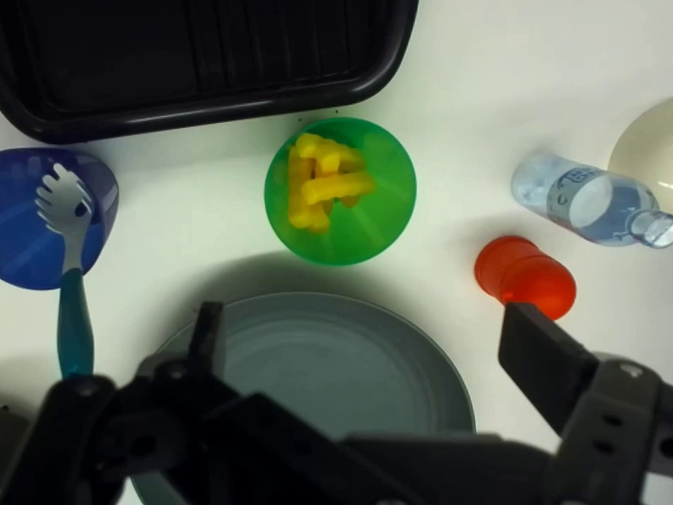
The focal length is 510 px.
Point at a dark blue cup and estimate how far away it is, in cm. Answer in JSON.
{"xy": [3, 217], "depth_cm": 30.6}
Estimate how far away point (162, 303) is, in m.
0.37
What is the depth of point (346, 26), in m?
0.31
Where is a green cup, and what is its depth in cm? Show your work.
Location: (371, 235)
Opposite edges: (264, 192), (416, 192)
Apparent size = 416 − 264 = 152 px
Physical size ≈ 8.3 cm
Distance from the camera = focal length × physical size ÷ apparent size = 510 × 8.3 ÷ 152 = 27.8 cm
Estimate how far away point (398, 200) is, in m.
0.28
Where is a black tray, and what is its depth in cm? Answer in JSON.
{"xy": [189, 116], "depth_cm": 30.1}
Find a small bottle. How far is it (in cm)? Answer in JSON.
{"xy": [589, 200], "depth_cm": 26.3}
